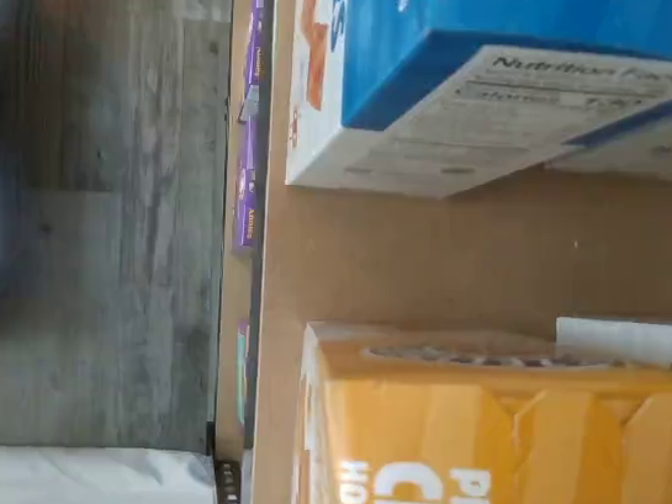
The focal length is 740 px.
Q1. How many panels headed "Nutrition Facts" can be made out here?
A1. Just one can be made out, with its heading partly cut off.

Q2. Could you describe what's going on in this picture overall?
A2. Food packages sit on a brown shelf seen from close up, including a blue and white box with a nutrition label and an orange package with white lettering. Past the shelf's edge, some purple packaging shows on what looks like another level, with a grey wood-look floor beyond. Something white lies in the bottom left corner.

Q3. Give the depth of the wooden board at (445, 253) relative to the camera.
A3. The wooden board at (445, 253) sits 0.340 m from the camera.

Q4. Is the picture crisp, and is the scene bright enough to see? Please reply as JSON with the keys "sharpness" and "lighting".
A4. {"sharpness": "somewhat blurry, with the small print hard to read", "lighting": "bright enough to see the scene clearly"}

Q5. Please report the distance between the lens and pixel (482, 97).
A5. The camera sees pixel (482, 97) at a depth of 0.160 m.

Q6. What's the camera depth reading for pixel (89, 178)?
A6. From the lens, pixel (89, 178) is about 1.010 m away.

